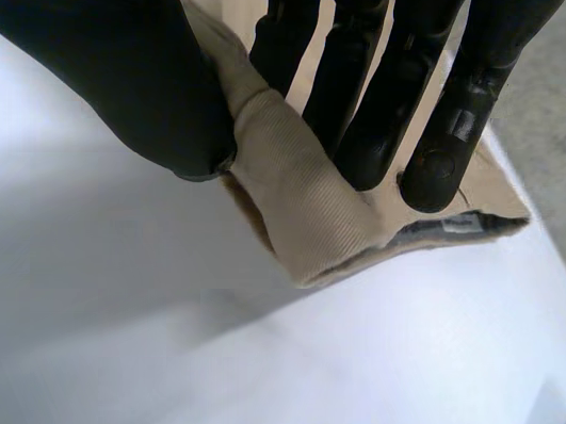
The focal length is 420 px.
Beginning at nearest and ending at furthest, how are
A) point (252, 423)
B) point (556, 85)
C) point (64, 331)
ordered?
1. point (64, 331)
2. point (252, 423)
3. point (556, 85)

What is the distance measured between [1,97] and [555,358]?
461 millimetres

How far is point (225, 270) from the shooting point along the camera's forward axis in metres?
0.188

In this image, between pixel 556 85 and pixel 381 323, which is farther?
pixel 556 85

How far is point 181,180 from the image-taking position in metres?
0.193

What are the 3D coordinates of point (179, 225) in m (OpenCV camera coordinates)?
(-0.044, 0.006, 0.183)

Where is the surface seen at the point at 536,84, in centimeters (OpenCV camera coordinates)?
(33.0, -16.6, 52.5)

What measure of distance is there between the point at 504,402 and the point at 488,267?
0.381 ft

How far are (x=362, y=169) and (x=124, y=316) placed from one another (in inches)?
3.91

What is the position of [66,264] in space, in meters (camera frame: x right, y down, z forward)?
(-0.075, 0.018, 0.148)

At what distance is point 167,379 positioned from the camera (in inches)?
6.07

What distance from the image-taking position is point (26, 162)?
0.501 ft

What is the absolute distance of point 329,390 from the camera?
0.650 ft

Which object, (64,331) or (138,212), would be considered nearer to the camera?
(64,331)

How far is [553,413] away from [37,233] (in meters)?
0.390

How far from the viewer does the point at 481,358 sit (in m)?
0.295

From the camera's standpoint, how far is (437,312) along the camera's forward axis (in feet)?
0.924

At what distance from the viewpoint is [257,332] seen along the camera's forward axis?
186 millimetres

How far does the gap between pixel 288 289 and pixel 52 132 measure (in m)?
0.122

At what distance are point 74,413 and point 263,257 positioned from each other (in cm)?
10.0

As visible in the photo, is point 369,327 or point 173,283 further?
point 369,327

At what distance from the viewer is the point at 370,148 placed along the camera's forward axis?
122 millimetres

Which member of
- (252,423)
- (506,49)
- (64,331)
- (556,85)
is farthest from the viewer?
(556,85)
